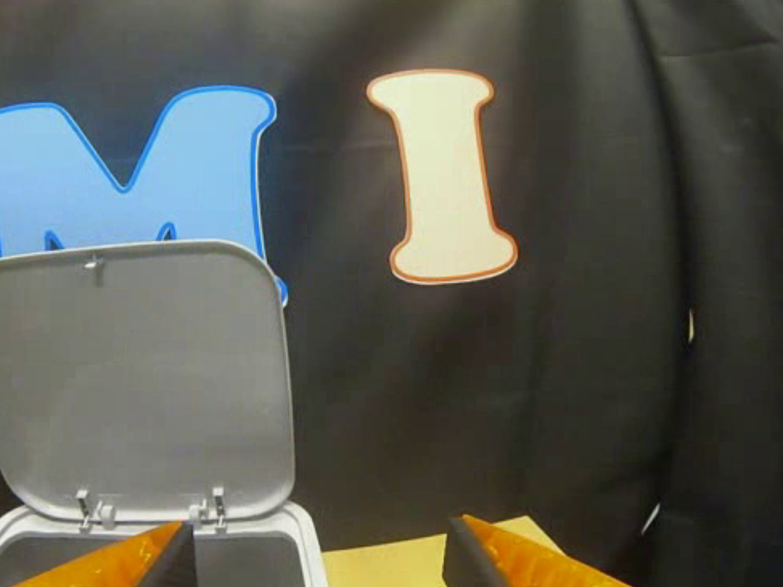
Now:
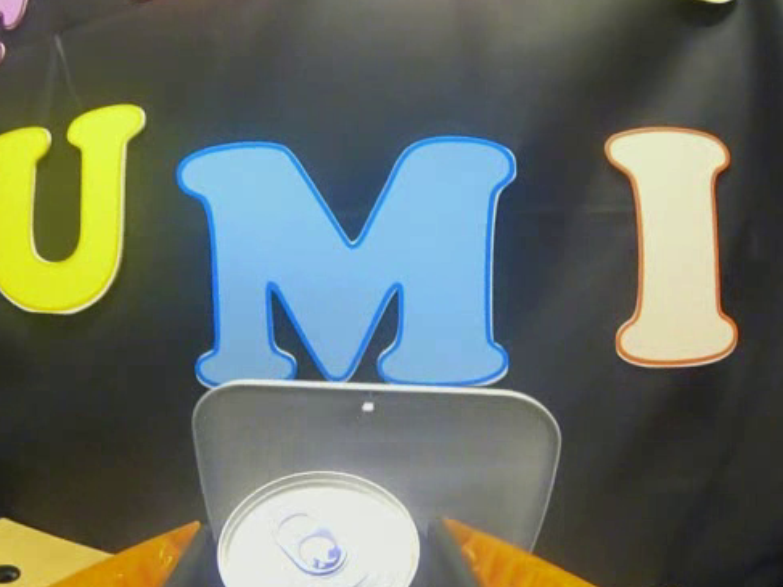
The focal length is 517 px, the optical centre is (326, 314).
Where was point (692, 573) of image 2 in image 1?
[538, 495]
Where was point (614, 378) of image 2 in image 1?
[394, 297]
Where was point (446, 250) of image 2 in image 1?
[210, 189]
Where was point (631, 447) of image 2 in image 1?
[429, 369]
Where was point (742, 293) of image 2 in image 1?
[522, 212]
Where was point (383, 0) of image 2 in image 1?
out of view
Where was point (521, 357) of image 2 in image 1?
[299, 287]
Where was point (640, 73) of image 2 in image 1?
[409, 24]
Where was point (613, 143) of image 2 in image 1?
[374, 86]
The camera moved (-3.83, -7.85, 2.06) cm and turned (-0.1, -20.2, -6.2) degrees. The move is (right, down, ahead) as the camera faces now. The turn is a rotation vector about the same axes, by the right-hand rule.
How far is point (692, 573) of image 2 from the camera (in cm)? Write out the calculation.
In image 1: (538, 495)
Lens distortion: too large to triangulate
Depth ≈ 51.0 cm
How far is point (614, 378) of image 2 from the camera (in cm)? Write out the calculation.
In image 1: (394, 297)
Lens distortion: too large to triangulate
Depth ≈ 50.2 cm
